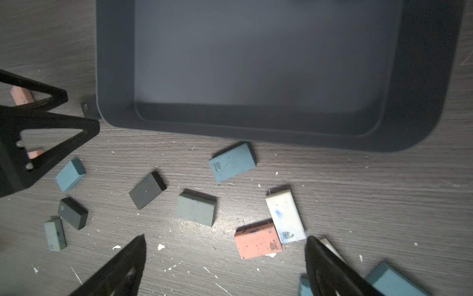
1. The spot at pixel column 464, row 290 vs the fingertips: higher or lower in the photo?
Lower.
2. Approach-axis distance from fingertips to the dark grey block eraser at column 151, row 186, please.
9.8 centimeters.
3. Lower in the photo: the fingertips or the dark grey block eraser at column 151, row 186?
The fingertips.
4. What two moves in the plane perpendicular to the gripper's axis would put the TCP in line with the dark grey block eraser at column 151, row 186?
9.5 centimeters left, then 4.0 centimeters down.
